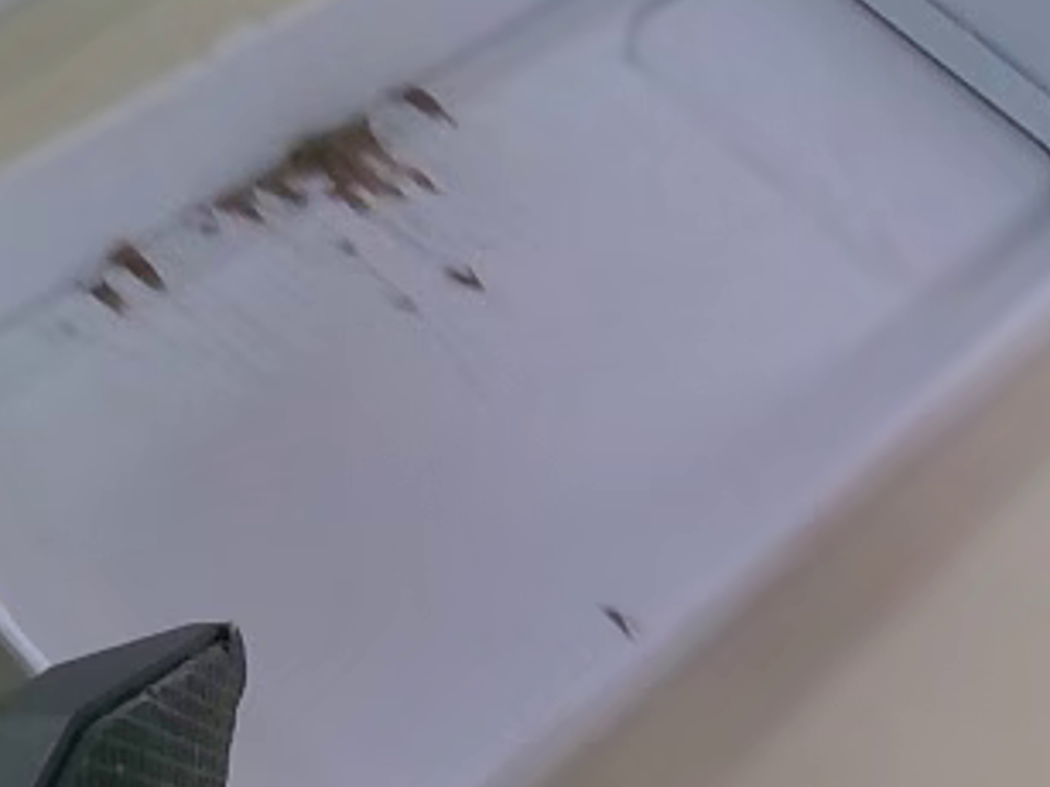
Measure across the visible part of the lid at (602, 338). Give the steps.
Physical span: about 14.8 cm
Edge pixels: (320, 0), (788, 562)
Apparent span = sqrt((788 - 320)^2 + (562 - 0)^2) = 731 px
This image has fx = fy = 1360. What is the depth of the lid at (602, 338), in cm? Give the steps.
Depth = focal length * physical span / apparent span = 1360 * 14.8 / 731 = 27.5 cm
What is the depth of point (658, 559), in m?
0.26
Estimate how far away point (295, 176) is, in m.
0.28
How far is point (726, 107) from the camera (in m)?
0.31
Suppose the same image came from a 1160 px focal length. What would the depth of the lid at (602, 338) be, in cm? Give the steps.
Depth = focal length * physical span / apparent span = 1160 * 14.8 / 731 = 23.5 cm
